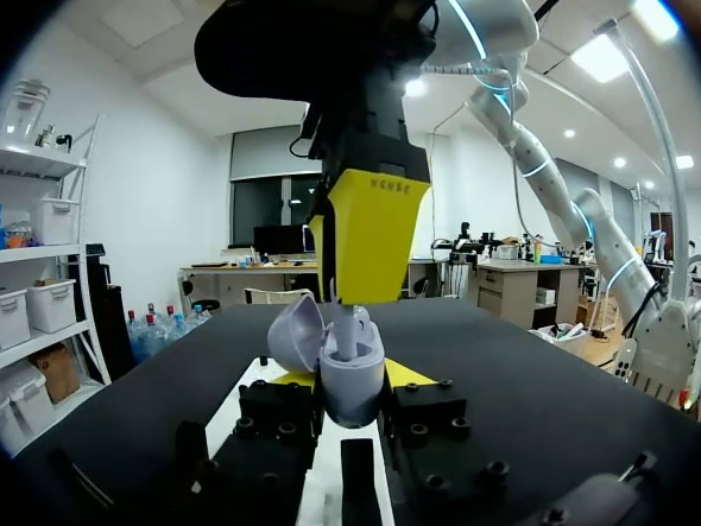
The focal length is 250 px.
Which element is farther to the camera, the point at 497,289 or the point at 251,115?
the point at 251,115

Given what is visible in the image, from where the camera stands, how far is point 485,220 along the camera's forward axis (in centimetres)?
267.1

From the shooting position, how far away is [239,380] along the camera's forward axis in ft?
0.865

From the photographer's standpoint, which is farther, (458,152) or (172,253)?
(458,152)

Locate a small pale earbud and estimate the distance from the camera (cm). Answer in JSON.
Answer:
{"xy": [346, 328], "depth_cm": 8.6}

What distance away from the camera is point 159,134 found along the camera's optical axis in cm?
170.0

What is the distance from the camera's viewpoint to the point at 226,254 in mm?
2865

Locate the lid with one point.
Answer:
(295, 330)

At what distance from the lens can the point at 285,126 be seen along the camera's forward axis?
2.841 m

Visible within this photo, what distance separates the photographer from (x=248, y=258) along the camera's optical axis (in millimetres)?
2451

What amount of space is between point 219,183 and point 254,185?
0.504m

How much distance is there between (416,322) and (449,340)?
116mm

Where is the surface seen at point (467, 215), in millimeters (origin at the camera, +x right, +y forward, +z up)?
(1380, 2693, 565)

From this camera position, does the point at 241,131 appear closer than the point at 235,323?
No

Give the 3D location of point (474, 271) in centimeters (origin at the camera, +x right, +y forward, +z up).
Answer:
(108.2, 199.5, -7.0)

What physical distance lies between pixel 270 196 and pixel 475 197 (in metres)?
2.524

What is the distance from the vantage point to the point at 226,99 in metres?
1.937

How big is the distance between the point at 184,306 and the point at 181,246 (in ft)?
2.136

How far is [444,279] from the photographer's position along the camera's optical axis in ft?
8.118
